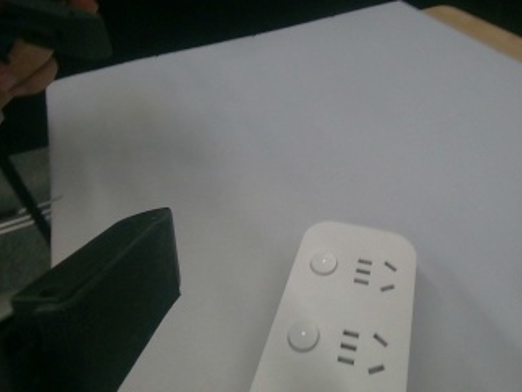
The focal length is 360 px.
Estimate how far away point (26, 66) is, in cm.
24.1
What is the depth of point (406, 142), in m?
0.33
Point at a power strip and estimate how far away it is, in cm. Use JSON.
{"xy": [336, 348], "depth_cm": 16.8}
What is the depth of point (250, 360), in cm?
19.6
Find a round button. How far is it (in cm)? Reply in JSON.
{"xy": [302, 332], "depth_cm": 17.2}
